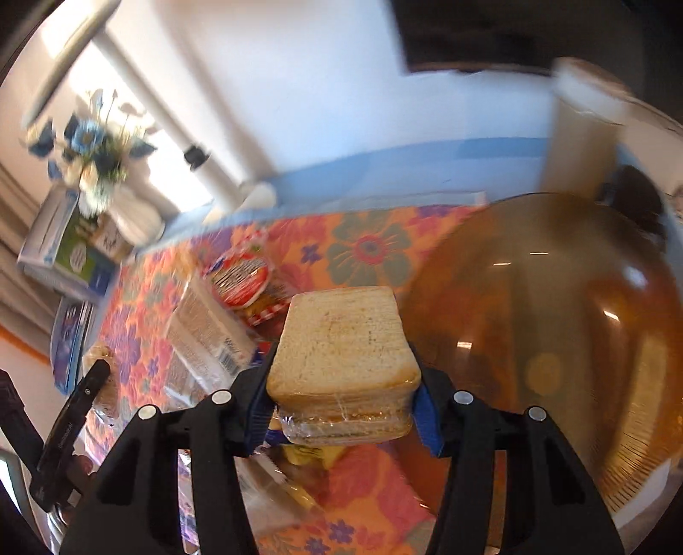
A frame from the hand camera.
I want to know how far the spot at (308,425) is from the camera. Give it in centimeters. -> 9.3 cm
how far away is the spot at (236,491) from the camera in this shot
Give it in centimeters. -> 4.3 cm
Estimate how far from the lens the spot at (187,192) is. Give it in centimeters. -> 46.2 cm
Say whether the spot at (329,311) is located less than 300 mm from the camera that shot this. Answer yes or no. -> yes
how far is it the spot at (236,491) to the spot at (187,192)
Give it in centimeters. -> 56.6 cm
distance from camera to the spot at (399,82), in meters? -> 0.284 m
